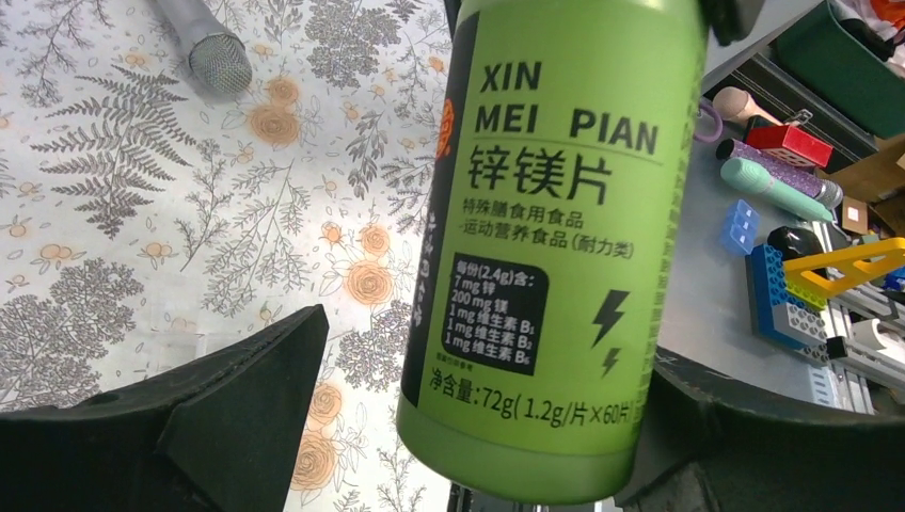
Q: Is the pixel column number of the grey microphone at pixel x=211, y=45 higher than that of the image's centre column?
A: No.
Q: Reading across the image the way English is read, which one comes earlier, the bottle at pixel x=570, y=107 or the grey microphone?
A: The grey microphone.
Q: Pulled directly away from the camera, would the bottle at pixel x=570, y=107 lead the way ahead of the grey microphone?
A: No.
